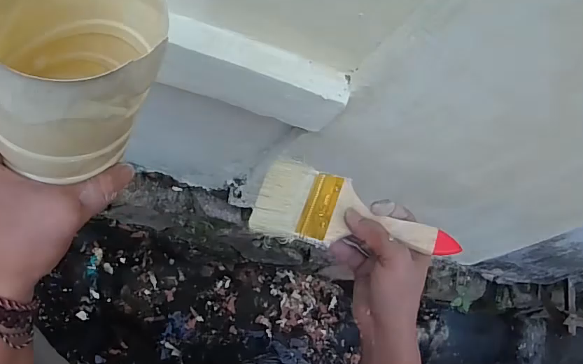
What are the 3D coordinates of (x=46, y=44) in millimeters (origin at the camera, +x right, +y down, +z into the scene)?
(-136, -80, 207)

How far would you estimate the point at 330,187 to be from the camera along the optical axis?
399 mm

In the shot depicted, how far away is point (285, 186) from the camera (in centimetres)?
40.4

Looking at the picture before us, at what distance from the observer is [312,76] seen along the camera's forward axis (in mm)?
469

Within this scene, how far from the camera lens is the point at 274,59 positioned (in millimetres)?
451

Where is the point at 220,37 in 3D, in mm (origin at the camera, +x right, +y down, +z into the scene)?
(-69, -150, 422)

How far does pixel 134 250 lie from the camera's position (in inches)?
37.47

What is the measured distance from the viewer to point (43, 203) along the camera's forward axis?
19.6cm

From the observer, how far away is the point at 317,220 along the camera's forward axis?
393 mm

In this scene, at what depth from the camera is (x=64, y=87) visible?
14.1 cm

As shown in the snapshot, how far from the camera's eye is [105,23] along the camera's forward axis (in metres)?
0.211

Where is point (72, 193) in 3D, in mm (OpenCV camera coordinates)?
(-116, 6, 209)
